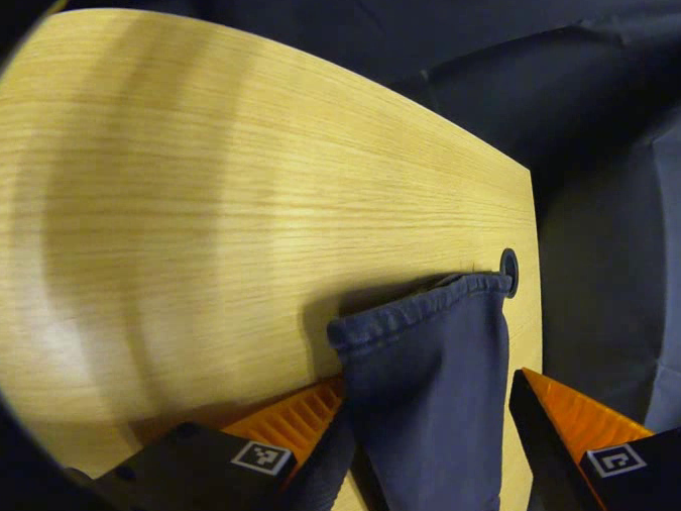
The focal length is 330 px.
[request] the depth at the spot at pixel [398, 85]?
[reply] 48.1 cm or so.
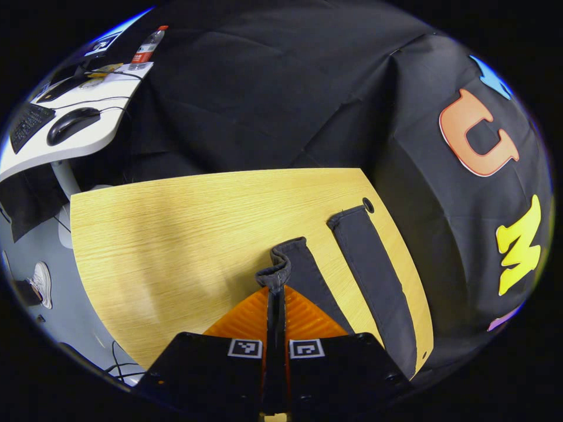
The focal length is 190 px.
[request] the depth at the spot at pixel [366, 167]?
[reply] 64.1 cm or so.
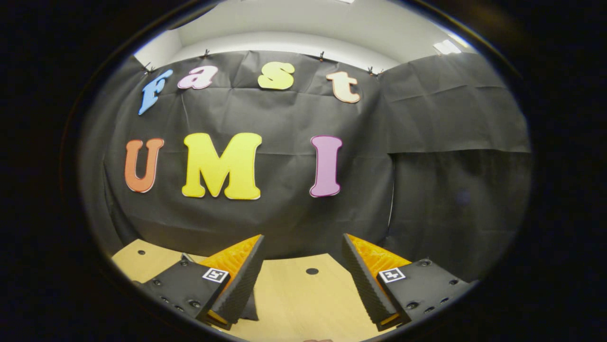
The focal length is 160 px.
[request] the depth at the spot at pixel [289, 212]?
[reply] 66.6 cm or so.
